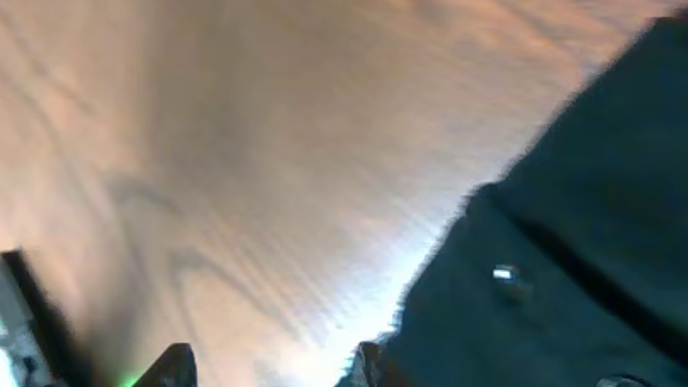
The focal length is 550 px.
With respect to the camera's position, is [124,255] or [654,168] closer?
[654,168]

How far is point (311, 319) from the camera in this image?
30.2 cm

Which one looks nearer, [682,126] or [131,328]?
[682,126]

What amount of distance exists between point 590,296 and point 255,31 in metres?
0.23

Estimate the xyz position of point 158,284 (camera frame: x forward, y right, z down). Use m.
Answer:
(0.391, -0.136, 0.067)

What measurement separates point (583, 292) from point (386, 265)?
11.0 cm

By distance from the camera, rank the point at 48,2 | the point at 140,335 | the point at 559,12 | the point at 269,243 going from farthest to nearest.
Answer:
1. the point at 48,2
2. the point at 140,335
3. the point at 269,243
4. the point at 559,12

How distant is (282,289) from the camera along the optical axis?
31.5cm

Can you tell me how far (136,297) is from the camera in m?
0.41

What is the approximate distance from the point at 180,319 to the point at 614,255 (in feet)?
0.94

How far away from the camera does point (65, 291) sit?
488 mm

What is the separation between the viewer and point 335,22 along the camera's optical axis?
287 mm

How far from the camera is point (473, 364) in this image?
0.662ft

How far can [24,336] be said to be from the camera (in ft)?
1.57

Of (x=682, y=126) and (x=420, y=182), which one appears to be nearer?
(x=682, y=126)

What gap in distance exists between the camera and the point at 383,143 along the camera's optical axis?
0.27 metres

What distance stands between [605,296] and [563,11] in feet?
0.36

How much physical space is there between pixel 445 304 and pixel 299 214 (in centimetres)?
11.6

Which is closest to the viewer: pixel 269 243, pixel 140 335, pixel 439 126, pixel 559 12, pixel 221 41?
pixel 559 12

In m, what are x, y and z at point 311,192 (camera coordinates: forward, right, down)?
(0.300, -0.018, -0.001)

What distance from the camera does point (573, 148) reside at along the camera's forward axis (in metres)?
0.19

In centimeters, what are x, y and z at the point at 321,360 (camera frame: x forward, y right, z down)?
(29.8, -1.3, 9.0)

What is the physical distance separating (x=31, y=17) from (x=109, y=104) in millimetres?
193
